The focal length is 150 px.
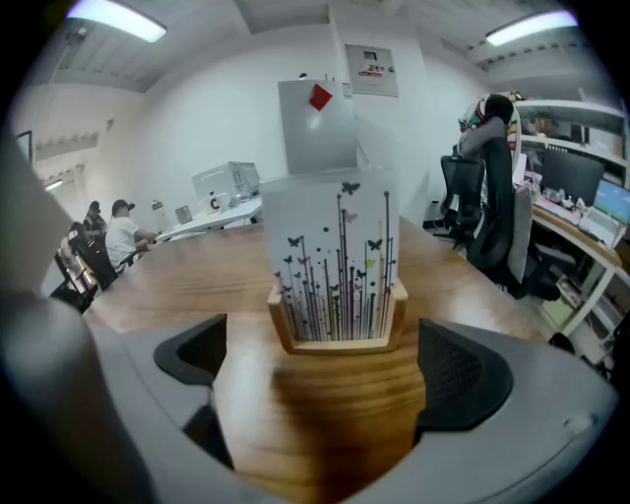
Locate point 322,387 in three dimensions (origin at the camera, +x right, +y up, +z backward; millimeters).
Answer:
(5, -108, -91)

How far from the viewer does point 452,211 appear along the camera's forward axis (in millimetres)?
1193

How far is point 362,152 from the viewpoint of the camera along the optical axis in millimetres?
1250

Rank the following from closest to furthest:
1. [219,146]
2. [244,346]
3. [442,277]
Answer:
[244,346] < [442,277] < [219,146]

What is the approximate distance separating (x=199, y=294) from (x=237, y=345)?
0.132 metres

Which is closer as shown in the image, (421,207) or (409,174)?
(409,174)

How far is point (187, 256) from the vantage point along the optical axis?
33.6 cm

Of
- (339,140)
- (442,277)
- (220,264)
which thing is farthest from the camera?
(339,140)

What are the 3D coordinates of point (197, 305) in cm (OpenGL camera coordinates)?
(-17.8, -8.5, -18.0)

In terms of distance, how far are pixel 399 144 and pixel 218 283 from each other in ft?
5.894

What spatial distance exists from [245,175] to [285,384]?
44.16 inches

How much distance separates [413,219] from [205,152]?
260.6cm

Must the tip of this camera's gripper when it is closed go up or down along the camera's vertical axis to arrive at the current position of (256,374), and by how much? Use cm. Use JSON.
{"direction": "down", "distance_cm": 5.8}

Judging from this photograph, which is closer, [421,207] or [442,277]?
[442,277]

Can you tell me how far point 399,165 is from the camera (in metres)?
1.311

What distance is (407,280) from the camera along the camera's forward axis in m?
0.182

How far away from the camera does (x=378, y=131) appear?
3.772 ft

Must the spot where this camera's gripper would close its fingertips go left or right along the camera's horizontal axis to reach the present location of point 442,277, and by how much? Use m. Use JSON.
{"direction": "right", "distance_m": 0.188}

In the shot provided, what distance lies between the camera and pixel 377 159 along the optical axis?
1284mm

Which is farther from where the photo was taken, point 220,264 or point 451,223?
point 451,223

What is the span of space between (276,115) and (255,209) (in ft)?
4.405

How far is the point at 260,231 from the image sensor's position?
0.410m

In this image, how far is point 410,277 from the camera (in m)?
0.186

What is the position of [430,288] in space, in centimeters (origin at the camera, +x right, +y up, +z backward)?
(14.8, -5.1, -16.1)

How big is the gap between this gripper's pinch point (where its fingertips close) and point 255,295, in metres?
0.116

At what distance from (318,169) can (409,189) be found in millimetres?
1111

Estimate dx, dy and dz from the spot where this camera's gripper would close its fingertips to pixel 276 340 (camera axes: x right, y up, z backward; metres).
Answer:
(-0.034, -0.039, -0.027)
